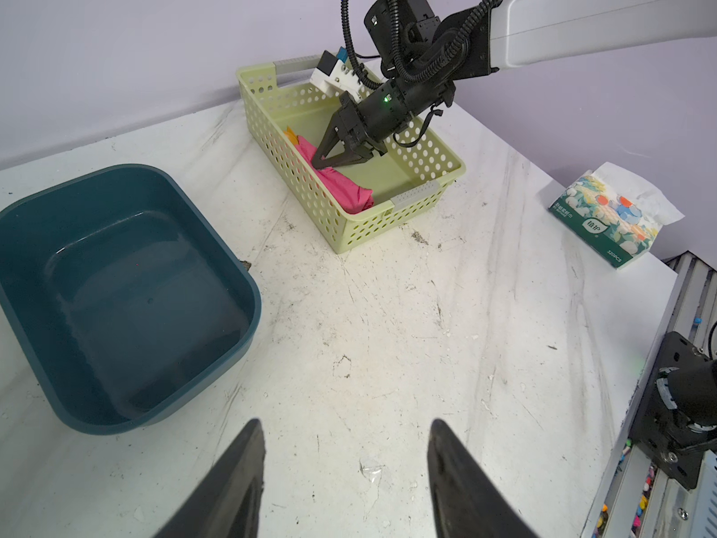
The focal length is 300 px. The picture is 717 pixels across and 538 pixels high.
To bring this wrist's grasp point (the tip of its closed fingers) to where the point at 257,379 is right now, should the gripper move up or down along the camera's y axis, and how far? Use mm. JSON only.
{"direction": "down", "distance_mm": 56}

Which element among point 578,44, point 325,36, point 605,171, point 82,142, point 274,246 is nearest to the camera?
point 578,44

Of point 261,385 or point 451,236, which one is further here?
point 451,236

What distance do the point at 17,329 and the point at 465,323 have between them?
43.6 centimetres

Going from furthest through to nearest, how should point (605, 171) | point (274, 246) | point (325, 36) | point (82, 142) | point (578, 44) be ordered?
1. point (325, 36)
2. point (605, 171)
3. point (82, 142)
4. point (274, 246)
5. point (578, 44)

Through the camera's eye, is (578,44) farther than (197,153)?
No

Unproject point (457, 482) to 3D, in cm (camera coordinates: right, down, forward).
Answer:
(2.3, 4.6, 7.1)

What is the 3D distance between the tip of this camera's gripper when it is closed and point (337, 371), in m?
0.24

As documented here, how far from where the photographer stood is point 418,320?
0.38 meters

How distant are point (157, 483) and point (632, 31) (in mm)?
514

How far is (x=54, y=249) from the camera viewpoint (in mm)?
310

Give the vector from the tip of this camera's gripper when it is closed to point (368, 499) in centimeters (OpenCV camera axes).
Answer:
(1.2, 14.8, 18.5)

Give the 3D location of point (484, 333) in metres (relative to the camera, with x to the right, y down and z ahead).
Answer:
(0.161, 0.077, 0.395)

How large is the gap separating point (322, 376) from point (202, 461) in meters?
0.13

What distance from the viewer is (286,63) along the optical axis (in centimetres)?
45.2

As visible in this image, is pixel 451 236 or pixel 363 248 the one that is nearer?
pixel 363 248

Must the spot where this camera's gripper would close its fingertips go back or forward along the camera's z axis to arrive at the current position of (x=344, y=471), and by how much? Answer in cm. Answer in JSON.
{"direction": "forward", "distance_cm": 19.1}

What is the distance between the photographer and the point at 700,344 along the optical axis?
47.1 centimetres

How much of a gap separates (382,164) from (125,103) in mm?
396

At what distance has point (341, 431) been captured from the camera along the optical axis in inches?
11.88

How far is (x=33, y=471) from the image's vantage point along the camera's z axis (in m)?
0.24

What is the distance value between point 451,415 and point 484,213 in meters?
0.31

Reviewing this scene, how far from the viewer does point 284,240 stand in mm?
397

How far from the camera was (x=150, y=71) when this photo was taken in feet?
1.40

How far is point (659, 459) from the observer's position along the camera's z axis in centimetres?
35.6

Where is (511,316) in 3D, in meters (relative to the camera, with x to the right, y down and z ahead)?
(0.206, 0.060, 0.417)

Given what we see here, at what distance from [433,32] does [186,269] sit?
380 millimetres
